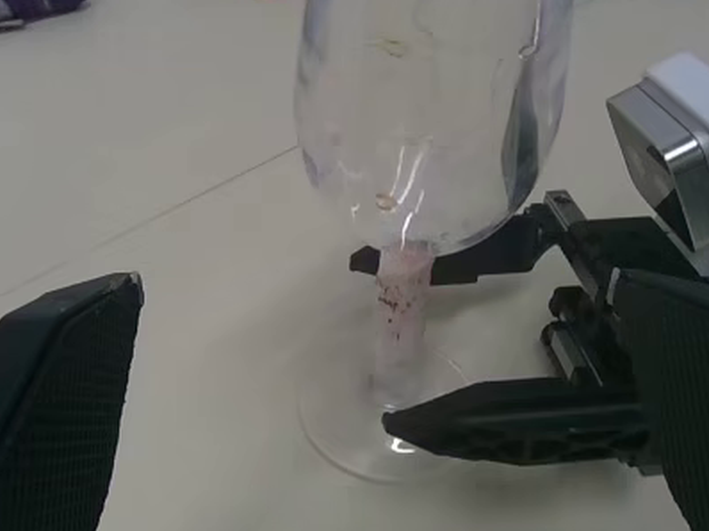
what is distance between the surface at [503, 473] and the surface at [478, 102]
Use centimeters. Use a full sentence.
Measured point to point, the surface at [503, 473] and the surface at [478, 102] are 13.6 cm apart.

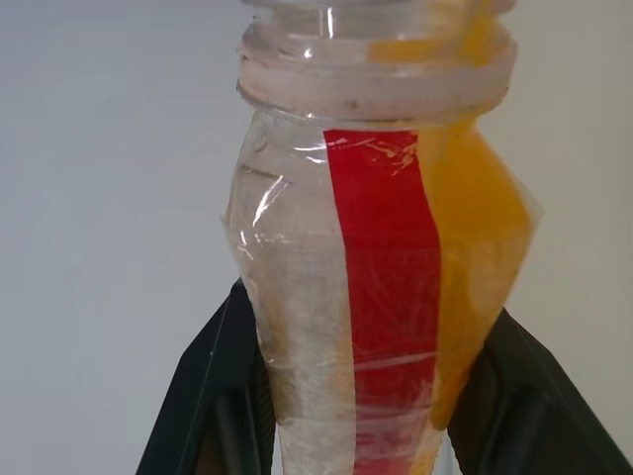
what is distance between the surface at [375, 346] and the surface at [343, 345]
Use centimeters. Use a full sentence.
Measured point to point, the surface at [375, 346] and the surface at [343, 345] are 0.5 cm apart.

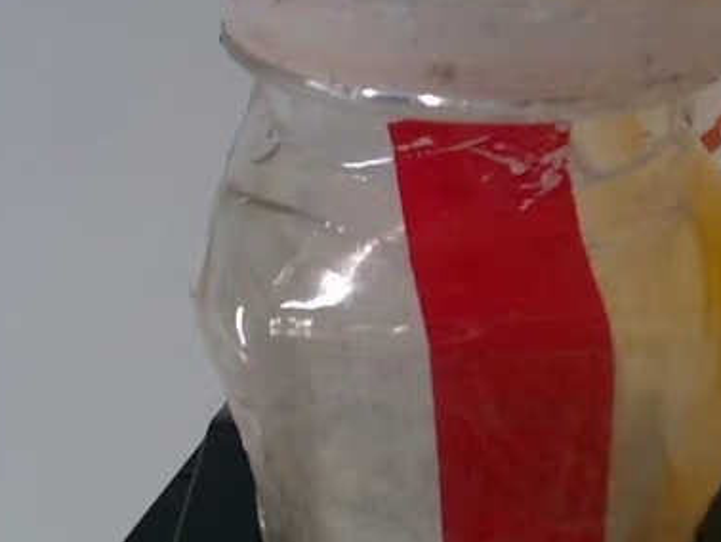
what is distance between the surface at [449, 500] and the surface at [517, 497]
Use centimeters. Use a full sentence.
Measured point to point, the surface at [449, 500] and the surface at [517, 497] are 0.6 cm apart.

